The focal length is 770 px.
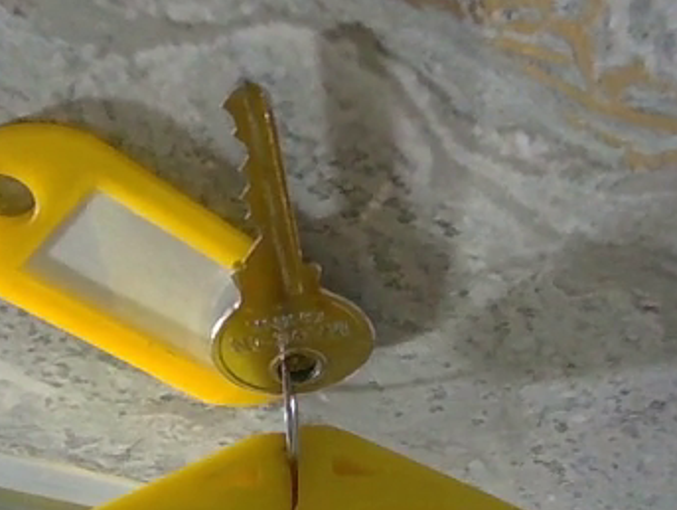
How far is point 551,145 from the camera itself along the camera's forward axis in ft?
0.257

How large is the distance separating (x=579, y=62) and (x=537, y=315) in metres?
0.034

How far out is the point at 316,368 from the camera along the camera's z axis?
0.302 ft

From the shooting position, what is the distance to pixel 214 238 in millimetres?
80

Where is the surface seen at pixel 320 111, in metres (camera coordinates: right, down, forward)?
(-0.002, -0.014, 0.073)

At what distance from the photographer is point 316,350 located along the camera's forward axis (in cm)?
9.0

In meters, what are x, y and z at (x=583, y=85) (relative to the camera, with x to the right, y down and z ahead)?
(0.023, -0.016, 0.074)

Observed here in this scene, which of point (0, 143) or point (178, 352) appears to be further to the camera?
point (178, 352)

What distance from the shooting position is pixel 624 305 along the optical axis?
95 mm

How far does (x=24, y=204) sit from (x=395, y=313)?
4.3 centimetres

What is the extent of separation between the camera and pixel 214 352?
0.089 metres

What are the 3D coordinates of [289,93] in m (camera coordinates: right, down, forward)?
(-0.005, -0.015, 0.071)

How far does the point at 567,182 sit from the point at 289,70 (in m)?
0.032

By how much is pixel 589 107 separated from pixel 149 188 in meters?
0.044

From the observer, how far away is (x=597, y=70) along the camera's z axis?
7.3cm

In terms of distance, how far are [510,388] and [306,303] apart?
0.034 meters

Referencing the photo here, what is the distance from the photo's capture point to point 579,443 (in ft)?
0.374

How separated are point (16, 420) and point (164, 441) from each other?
20 mm

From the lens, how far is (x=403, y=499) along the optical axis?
0.077 meters

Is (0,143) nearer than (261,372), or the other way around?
(0,143)
